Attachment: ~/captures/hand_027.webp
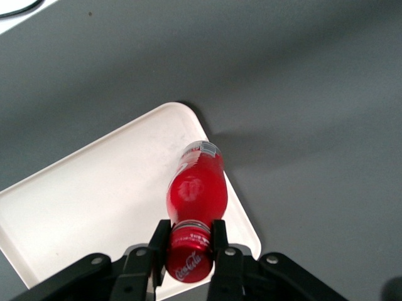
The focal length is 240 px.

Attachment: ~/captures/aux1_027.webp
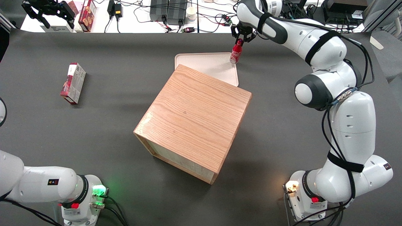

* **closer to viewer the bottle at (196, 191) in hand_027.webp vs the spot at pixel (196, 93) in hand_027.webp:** bottle at (196, 191) in hand_027.webp
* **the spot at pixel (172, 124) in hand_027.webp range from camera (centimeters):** 32.4
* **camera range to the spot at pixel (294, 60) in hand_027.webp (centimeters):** 30.1
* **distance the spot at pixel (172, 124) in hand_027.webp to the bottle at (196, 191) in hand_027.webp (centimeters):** 17.2
